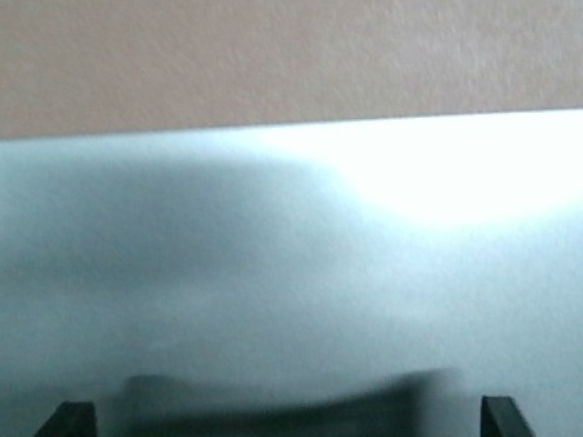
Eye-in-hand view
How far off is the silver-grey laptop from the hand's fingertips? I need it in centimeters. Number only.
2.6
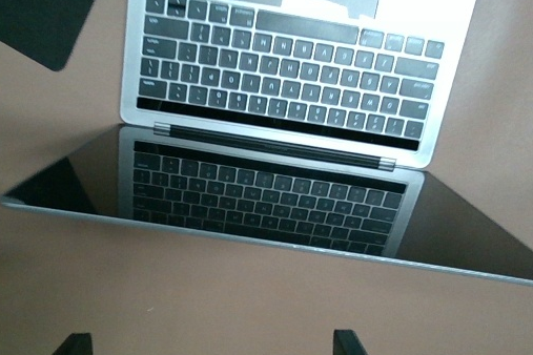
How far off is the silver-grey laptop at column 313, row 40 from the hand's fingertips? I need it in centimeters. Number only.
29.2
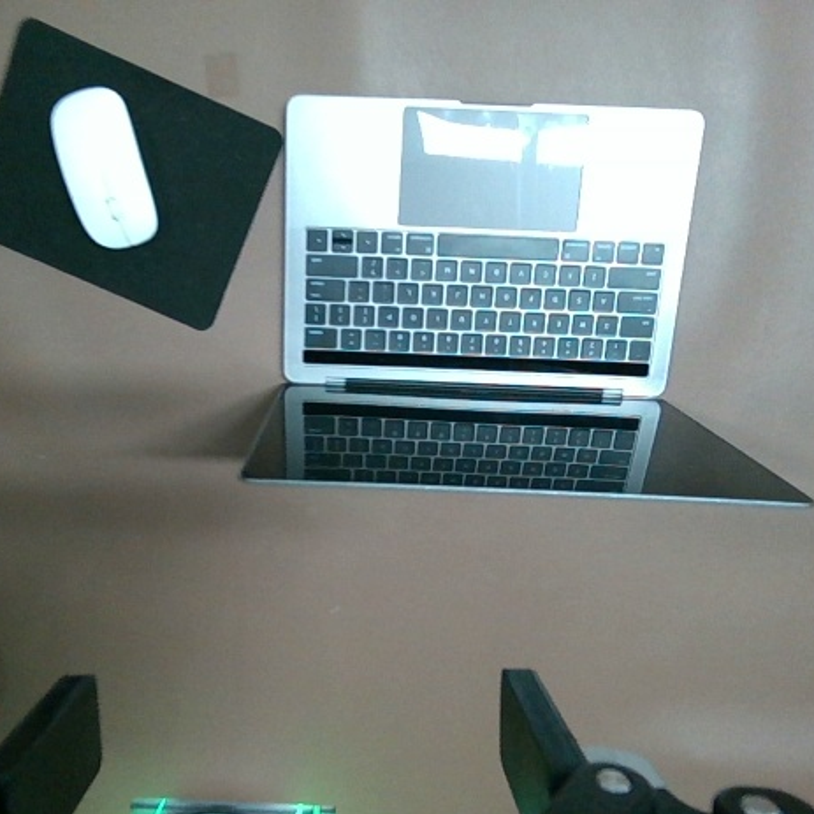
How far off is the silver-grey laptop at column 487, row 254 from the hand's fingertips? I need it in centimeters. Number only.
41.9
